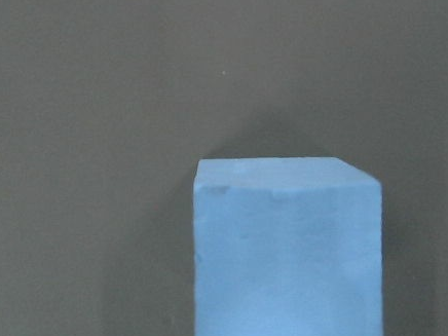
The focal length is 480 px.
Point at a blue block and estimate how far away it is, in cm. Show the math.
Location: (289, 227)
Edges: (195, 255), (380, 253)
Size in pixels = sqrt((380 - 195)**2 + (255 - 253)**2) = 185 px
Actual size ~ 5.9 cm
Depth = focal length * actual size / size in pixels = 480 * 5.9 / 185 = 15.3 cm
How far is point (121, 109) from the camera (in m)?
0.210
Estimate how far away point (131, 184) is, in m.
0.211
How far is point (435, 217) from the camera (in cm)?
21.7
